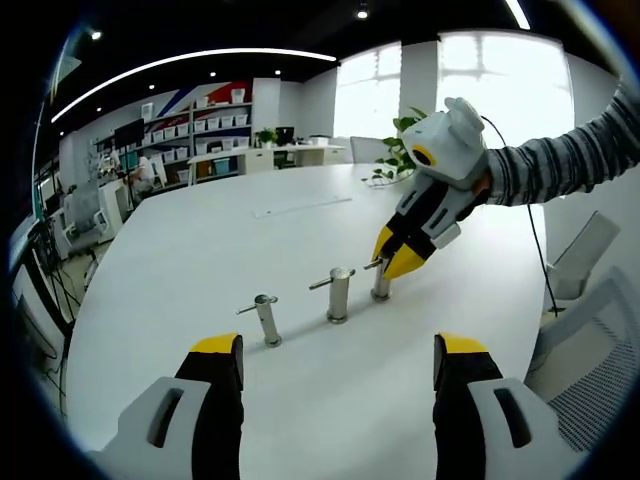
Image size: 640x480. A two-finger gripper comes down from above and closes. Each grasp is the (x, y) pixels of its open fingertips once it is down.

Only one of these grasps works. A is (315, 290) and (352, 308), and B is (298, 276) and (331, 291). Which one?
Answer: A

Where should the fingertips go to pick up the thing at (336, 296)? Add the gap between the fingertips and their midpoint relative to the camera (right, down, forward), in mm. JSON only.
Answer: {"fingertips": [[294, 303], [365, 289]], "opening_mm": 79, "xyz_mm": [-1, 54, 218]}

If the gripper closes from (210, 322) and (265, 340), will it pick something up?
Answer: No

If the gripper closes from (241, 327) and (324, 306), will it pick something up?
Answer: No

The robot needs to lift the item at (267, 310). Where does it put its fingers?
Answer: [[219, 331], [304, 314]]

